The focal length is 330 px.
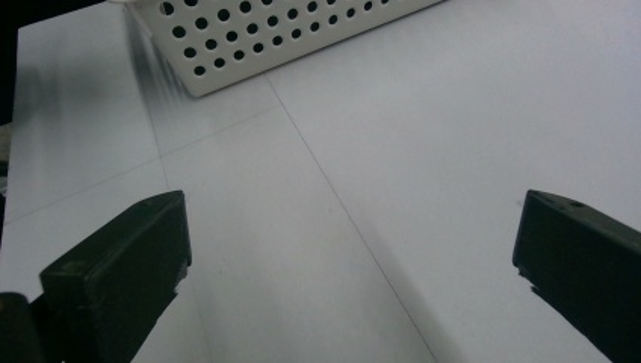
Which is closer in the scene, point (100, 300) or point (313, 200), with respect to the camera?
point (100, 300)

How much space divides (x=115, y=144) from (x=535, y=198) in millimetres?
257

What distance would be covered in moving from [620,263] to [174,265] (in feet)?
0.309

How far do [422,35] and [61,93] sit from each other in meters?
0.305

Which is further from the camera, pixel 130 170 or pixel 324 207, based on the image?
pixel 130 170

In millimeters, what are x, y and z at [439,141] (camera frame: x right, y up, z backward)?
(74, 25, -203)

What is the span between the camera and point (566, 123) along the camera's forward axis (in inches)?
7.80

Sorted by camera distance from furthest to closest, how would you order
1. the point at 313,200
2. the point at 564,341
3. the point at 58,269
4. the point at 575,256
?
the point at 313,200
the point at 564,341
the point at 575,256
the point at 58,269

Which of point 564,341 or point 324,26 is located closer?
point 564,341

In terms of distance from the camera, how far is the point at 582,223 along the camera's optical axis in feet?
0.234

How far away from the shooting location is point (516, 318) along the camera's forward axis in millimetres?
146

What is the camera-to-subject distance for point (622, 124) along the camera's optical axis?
0.193 metres

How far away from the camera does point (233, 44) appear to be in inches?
8.78

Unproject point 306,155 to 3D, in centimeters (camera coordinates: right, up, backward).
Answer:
(-0.9, 1.7, -21.0)

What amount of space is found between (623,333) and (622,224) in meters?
0.022

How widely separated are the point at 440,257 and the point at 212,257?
121 millimetres

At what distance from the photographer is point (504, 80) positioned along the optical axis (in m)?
0.223

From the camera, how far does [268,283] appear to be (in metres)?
0.169

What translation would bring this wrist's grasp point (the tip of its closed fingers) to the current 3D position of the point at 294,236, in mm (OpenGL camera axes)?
(-23, -24, -68)

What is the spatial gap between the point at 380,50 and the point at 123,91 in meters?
0.211

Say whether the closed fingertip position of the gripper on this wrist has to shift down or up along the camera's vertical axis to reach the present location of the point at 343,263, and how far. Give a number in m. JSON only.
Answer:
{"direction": "down", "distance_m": 0.036}

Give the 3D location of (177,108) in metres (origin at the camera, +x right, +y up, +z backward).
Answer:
(-0.108, 0.056, -0.249)

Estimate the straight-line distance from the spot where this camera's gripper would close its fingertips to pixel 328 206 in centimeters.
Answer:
7.7

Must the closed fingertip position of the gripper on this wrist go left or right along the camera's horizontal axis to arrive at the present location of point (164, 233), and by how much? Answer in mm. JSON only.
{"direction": "left", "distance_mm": 44}

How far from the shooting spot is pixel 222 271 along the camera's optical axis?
17.5 cm

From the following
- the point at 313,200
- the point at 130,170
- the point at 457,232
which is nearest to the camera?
the point at 457,232

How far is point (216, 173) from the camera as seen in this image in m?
0.211
